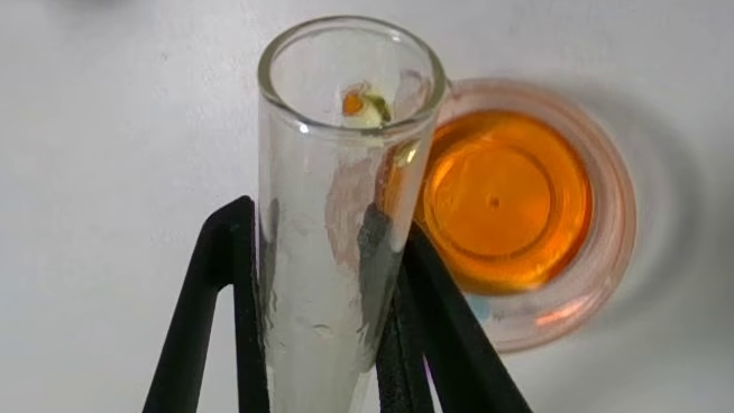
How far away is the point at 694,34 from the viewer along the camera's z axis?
0.256 m

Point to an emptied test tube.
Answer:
[330, 221]

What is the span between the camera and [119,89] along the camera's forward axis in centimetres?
30.9

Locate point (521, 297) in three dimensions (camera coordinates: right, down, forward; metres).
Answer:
(0.057, 0.035, 0.283)

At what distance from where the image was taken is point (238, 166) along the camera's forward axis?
0.301 m

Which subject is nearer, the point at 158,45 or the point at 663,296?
the point at 663,296

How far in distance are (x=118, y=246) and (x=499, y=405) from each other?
26.8 cm

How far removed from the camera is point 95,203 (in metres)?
0.321

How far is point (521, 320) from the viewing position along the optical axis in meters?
0.284

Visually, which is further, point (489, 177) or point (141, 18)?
point (141, 18)

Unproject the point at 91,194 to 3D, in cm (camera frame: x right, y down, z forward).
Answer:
(-12.7, -0.6, 32.1)

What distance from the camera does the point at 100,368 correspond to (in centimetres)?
33.7

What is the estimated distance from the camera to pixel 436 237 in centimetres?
28.5

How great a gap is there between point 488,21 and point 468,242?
0.080 meters

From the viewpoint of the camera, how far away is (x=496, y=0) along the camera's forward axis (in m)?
0.268

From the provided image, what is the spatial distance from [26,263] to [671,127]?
11.18 inches

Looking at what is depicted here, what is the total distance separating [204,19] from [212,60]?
16 millimetres
